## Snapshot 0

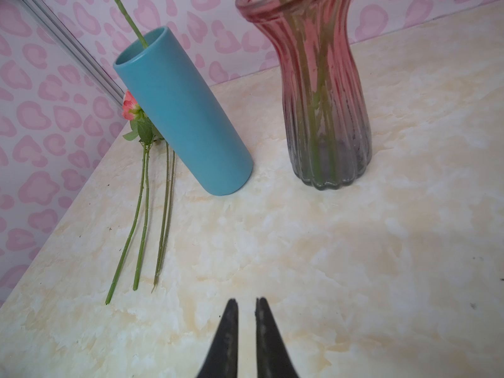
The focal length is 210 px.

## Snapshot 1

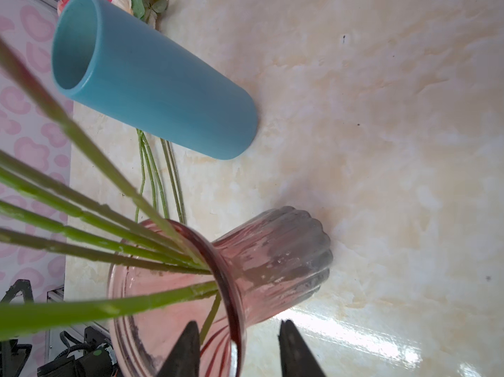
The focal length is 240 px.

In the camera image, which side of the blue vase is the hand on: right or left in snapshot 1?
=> Right
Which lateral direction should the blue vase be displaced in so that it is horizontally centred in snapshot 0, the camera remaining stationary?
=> Right
